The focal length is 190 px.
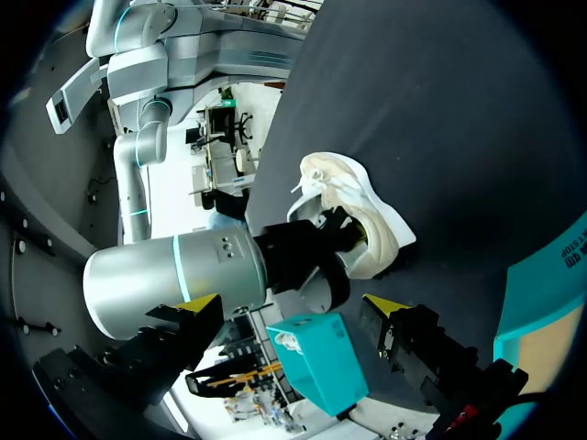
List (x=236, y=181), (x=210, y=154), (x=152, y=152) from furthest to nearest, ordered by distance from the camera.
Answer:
(x=210, y=154)
(x=236, y=181)
(x=152, y=152)

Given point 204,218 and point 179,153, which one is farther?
point 179,153

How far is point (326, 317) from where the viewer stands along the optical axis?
1.609 ft

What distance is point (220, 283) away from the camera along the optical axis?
0.501 ft

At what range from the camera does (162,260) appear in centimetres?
13.7

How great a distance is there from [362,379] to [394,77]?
2.317ft

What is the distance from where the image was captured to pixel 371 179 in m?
0.32

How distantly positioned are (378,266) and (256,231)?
0.86 m

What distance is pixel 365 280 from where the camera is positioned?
377 mm

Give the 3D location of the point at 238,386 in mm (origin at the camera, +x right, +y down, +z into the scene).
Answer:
(-671, 2052, 1755)

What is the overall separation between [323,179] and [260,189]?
596mm

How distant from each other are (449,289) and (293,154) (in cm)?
51.2

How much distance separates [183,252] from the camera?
0.15m

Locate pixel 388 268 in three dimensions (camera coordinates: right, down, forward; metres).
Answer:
(0.176, 0.079, 0.317)

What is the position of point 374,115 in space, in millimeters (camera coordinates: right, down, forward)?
(142, -189, 273)

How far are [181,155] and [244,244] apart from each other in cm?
462.8

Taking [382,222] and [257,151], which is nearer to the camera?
[382,222]

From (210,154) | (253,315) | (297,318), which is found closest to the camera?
(297,318)

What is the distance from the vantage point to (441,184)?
0.666 ft

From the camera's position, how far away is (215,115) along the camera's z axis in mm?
3877

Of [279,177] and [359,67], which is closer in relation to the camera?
[359,67]

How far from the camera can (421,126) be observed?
8.07 inches

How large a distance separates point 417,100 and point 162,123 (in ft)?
2.24
